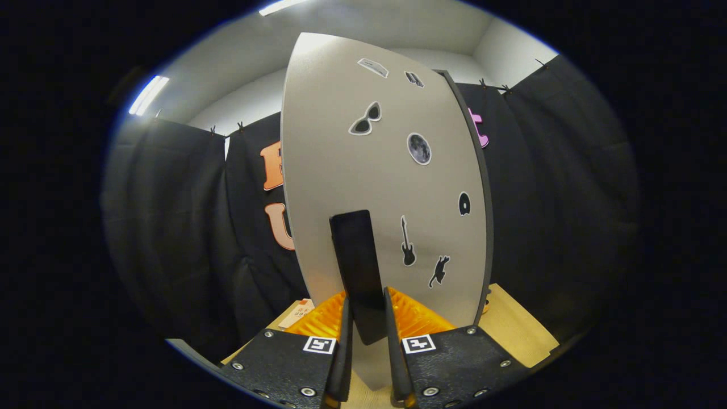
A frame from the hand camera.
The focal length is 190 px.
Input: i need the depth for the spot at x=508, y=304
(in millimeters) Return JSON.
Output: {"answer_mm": 405}
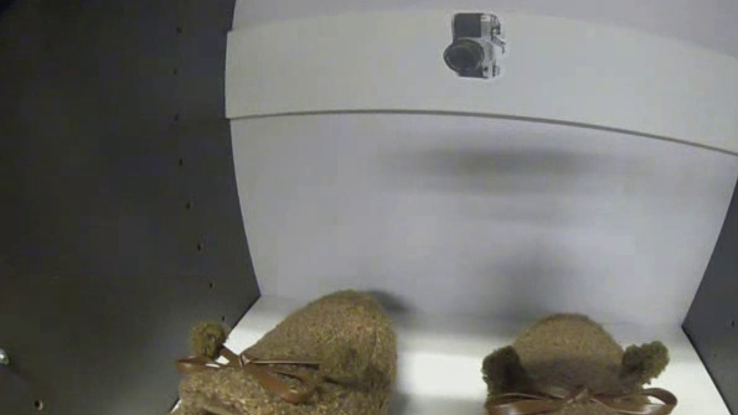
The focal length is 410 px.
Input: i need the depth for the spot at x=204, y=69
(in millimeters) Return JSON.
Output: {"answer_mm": 231}
